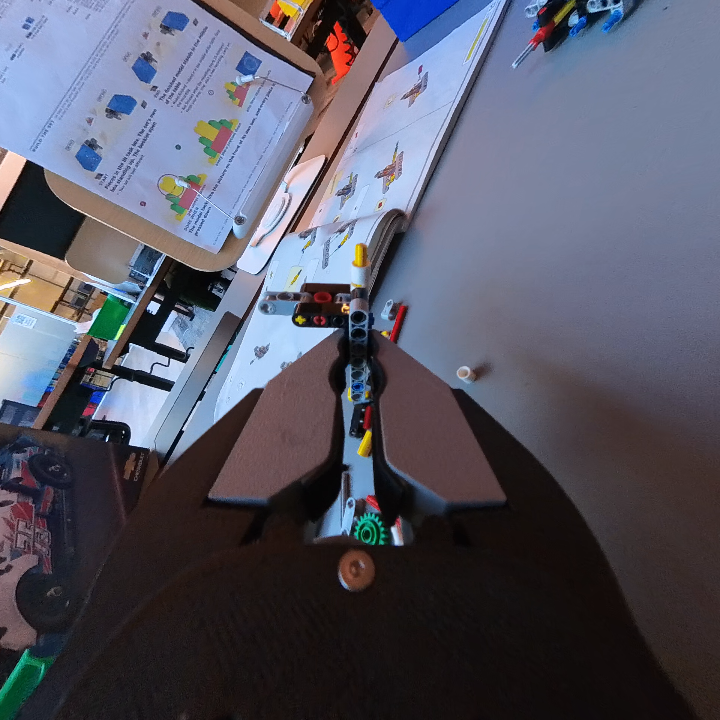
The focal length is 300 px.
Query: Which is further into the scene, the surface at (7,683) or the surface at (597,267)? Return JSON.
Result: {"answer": "surface at (7,683)"}
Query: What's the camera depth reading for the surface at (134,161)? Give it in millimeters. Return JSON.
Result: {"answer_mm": 371}
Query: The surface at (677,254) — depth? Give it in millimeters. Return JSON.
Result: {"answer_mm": 126}
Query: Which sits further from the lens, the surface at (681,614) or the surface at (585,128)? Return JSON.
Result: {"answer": "surface at (585,128)"}
